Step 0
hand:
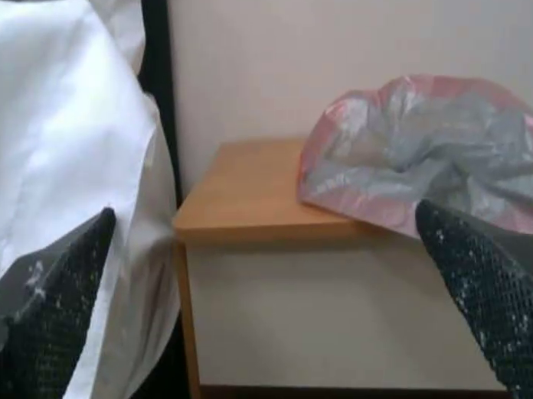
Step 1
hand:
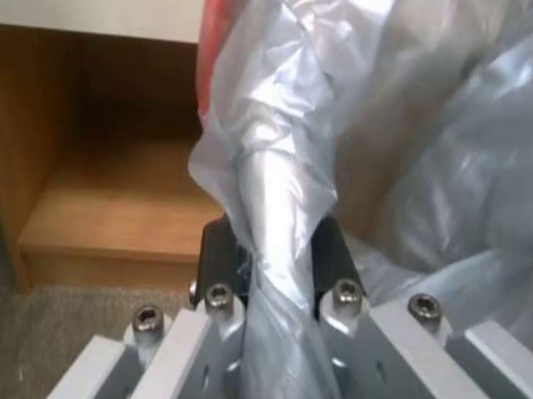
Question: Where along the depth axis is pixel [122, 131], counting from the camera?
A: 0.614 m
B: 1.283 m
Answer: A

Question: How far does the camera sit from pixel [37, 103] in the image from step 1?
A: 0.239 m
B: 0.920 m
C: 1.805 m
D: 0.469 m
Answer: D

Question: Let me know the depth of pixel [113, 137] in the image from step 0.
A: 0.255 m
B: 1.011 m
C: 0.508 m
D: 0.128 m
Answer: D

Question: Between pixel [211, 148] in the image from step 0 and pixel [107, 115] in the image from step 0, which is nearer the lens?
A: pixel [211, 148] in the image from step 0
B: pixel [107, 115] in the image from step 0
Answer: B

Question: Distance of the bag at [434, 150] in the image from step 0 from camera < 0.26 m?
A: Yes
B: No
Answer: B

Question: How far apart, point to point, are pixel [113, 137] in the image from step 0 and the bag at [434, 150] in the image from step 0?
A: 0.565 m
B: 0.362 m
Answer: B

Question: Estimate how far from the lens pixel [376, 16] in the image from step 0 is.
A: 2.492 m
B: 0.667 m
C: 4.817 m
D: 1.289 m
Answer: B

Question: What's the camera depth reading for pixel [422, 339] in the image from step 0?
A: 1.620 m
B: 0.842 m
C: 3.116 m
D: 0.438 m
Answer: D

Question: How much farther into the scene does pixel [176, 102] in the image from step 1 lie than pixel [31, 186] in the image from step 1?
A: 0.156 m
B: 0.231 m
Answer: B

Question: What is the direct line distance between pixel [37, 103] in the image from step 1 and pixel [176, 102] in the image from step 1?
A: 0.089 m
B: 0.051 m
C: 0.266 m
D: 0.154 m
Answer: C

